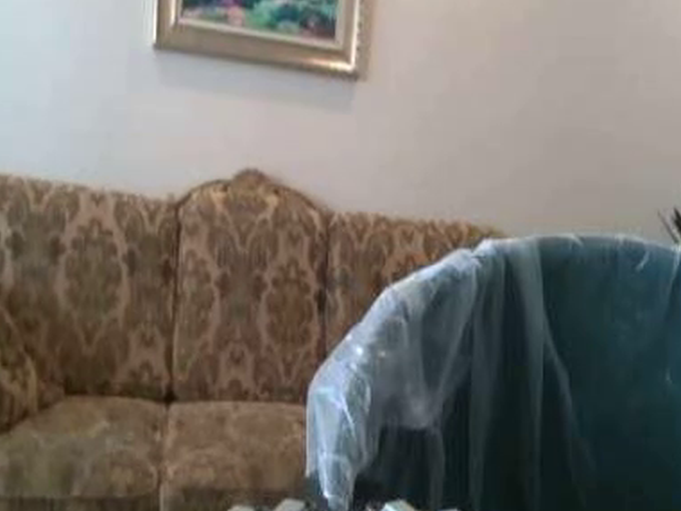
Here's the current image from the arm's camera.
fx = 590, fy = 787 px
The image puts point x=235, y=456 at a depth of 1.5m.
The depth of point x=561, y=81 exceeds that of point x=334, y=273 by 0.5m.
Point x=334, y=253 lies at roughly 2.1m from the camera.
